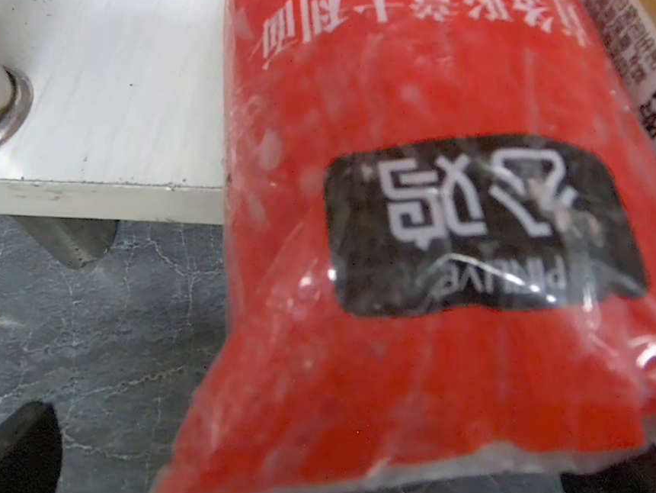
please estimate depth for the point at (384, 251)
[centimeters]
Close to 6.2 centimeters.
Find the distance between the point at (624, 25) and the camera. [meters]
0.097 meters or so.
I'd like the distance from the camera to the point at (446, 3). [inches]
3.1 inches.
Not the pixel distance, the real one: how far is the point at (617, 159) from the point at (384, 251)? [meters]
~0.036 meters
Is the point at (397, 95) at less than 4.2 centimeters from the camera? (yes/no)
No.
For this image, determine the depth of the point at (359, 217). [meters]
That's 0.064 meters.
